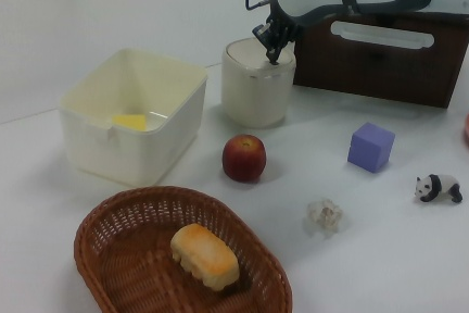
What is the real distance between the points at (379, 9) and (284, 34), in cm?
35.0
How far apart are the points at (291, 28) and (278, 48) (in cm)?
4.8
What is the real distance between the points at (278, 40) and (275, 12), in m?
0.073
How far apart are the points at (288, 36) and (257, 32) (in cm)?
6.8
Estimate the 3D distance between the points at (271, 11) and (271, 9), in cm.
0.4
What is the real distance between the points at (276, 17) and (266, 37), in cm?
4.1
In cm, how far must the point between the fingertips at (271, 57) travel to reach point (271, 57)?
1.6
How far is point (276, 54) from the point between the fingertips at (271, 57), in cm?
2.3
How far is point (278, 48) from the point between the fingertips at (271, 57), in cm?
4.6
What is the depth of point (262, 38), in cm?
114.1
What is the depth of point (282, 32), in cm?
115.5
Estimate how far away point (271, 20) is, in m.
1.138
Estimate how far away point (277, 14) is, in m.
1.119
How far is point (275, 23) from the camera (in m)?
1.133
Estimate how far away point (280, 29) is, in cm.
115.7
